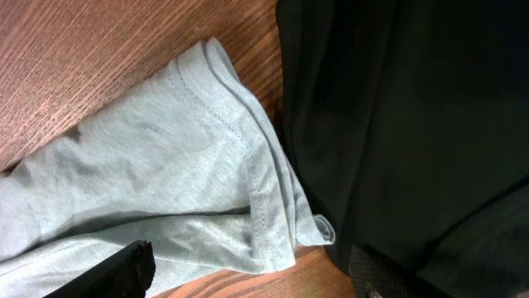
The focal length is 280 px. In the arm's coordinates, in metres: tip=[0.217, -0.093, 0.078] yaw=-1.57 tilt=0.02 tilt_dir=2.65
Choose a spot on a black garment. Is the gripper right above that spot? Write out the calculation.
Black garment: pixel (407, 65)
Spot straight below the gripper: (253, 154)
Error right in the image ≈ 0.082 m
Error up in the image ≈ 0.050 m
Image right, in the arm's axes = (cos(yaw), sin(yaw)) = (cos(-1.57), sin(-1.57)) = (0.001, -1.000)
Image up, in the arm's axes = (-sin(yaw), cos(yaw)) = (1.000, 0.001)
Move = error right × image right + error up × image up = 0.082 × (0.001, -1.000) + 0.050 × (1.000, 0.001) = (0.050, -0.082) m
New position = tip + move = (0.217, -0.093) + (0.050, -0.082) = (0.267, -0.175) m
Length of the move = √(0.050² + (-0.082)²) = 0.096 m
Lined up (within 0.02 m)? 0.096 ≥ 0.02, so no
